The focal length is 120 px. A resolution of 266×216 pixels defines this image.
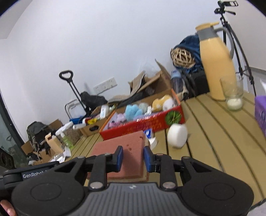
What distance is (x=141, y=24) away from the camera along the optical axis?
2.886 ft

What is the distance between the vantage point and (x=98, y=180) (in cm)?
6.1

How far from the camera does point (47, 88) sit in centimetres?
130.7

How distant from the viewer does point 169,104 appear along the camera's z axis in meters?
0.49

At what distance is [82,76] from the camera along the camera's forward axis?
1195 millimetres

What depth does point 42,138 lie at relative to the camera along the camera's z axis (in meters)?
1.36

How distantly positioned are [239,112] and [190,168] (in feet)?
1.26

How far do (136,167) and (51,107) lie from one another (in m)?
1.73

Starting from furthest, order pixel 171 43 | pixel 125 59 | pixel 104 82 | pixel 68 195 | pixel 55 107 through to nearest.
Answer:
pixel 55 107, pixel 104 82, pixel 125 59, pixel 171 43, pixel 68 195

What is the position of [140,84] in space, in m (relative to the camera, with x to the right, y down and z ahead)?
(0.045, -0.230, 0.781)

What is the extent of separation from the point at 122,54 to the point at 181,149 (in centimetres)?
103.7

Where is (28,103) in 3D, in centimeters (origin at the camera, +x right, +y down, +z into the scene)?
(-171.8, -26.8, 146.0)

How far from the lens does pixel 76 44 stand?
1033 mm

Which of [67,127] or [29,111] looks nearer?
[67,127]

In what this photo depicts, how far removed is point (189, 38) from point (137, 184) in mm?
1062

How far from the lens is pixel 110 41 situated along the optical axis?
995mm

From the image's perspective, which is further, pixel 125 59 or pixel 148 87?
pixel 125 59
